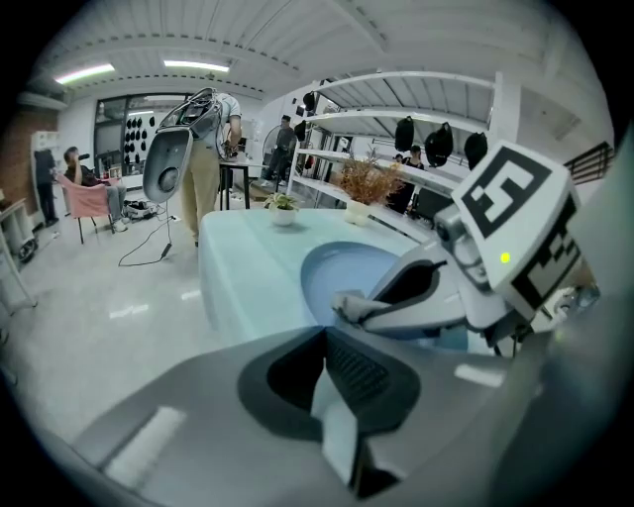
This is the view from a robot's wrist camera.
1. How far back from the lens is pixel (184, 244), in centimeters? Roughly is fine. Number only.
121
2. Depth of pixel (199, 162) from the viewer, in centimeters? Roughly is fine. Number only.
74
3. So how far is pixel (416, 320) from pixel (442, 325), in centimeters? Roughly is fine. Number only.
2
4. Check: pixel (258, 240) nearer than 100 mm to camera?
no
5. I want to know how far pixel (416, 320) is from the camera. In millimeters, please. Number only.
97
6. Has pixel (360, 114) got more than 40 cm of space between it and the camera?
yes
